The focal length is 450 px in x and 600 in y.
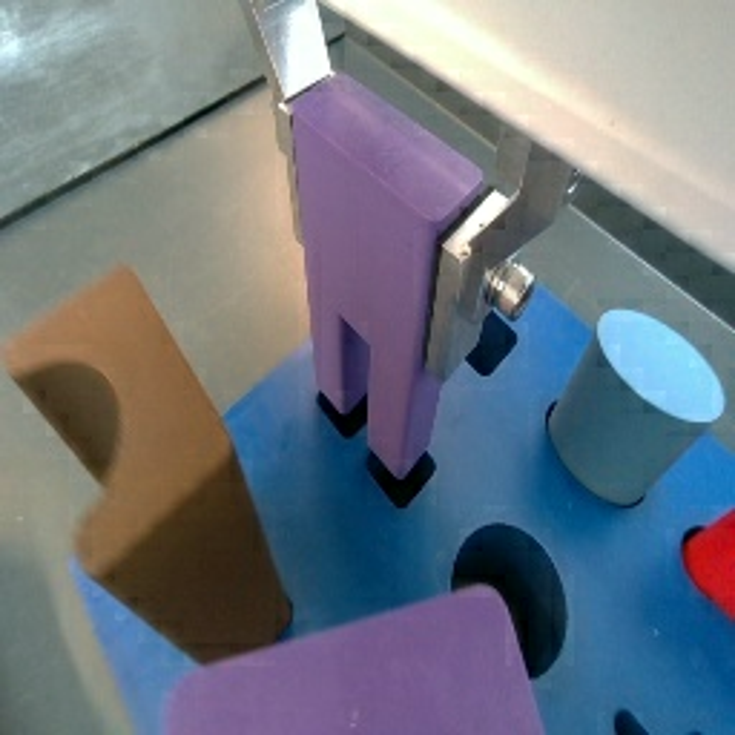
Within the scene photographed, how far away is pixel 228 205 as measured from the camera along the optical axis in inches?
13.16

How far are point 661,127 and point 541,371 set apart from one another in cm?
16.0

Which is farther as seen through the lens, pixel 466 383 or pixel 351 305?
pixel 466 383

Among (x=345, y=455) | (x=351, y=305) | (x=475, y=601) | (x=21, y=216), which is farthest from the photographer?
(x=21, y=216)

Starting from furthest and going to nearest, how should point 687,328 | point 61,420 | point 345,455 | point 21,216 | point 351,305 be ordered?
point 21,216 → point 687,328 → point 345,455 → point 351,305 → point 61,420

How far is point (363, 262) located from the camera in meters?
0.13

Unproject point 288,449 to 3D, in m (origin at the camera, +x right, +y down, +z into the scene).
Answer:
(-0.030, 0.026, 0.192)

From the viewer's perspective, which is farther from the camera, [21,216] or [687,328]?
[21,216]

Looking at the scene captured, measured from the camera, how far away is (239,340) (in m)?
0.28

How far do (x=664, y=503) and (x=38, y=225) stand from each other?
404 mm

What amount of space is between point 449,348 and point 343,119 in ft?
0.18

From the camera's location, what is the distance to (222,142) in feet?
1.21

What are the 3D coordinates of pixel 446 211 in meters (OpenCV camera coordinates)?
(0.020, -0.027, 0.105)

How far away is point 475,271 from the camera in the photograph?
0.11 metres

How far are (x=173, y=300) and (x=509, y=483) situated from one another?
8.84 inches

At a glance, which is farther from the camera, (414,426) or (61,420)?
(414,426)

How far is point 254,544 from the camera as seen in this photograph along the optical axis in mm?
107

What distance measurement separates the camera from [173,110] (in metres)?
0.37

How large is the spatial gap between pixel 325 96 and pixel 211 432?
8.1 cm

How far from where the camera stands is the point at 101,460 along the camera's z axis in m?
0.11

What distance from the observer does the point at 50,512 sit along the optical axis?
9.06 inches

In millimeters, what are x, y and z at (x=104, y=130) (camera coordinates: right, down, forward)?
(-199, -139, 347)

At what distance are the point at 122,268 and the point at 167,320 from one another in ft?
0.65
